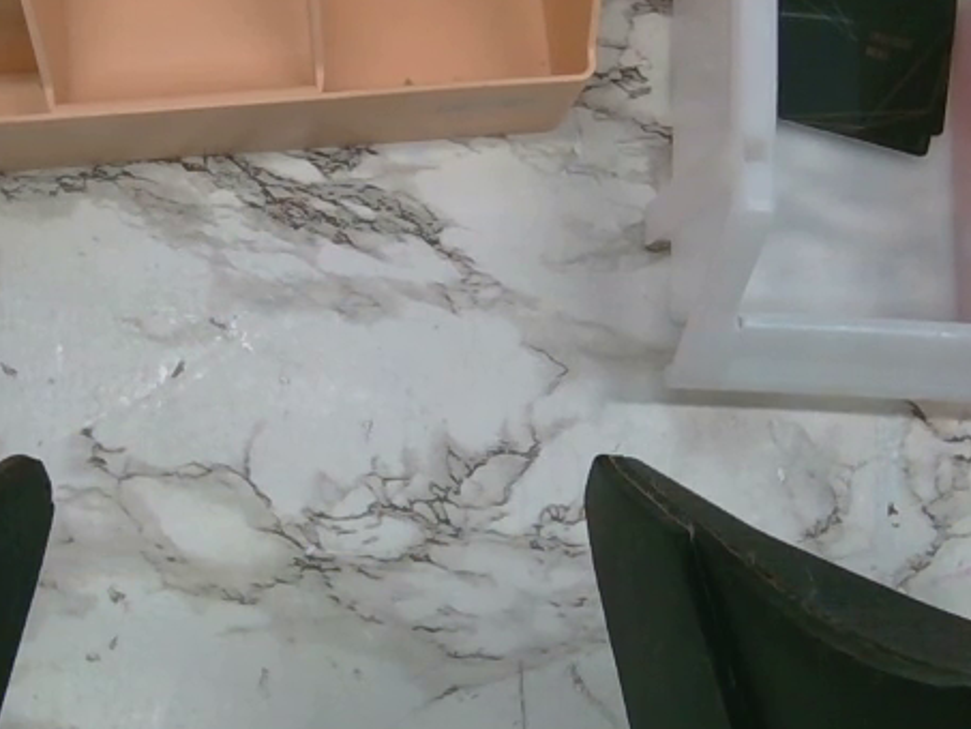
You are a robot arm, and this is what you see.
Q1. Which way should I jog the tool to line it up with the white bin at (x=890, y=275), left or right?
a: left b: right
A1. b: right

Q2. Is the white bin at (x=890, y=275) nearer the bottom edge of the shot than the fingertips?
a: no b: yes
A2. a: no

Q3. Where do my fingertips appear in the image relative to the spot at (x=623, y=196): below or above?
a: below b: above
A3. a: below

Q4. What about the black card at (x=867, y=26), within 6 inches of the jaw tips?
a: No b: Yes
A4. a: No

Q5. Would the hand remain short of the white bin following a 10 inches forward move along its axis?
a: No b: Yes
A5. a: No

